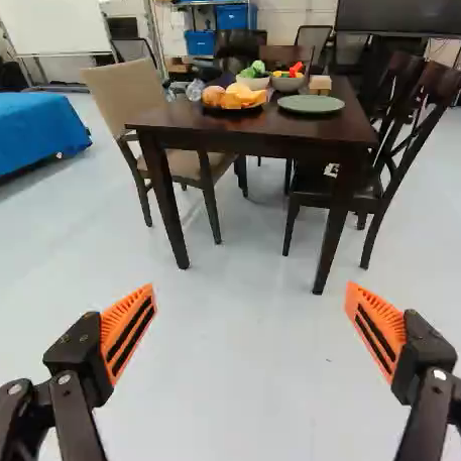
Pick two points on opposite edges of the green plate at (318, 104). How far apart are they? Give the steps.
True span: about 24.8 cm
Edges: (278, 104), (344, 104)
Span in the image = 344 - 278 = 66 px
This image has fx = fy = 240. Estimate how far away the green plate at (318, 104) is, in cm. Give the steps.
Depth = focal length * true span / span in the image = 240 * 24.8 / 66 = 90.2 cm
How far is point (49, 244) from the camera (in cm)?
136.4
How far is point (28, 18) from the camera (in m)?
3.665
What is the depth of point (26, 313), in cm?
103.8
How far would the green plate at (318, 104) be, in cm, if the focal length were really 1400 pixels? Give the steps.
Depth = focal length * true span / span in the image = 1400 * 24.8 / 66 = 526.1 cm
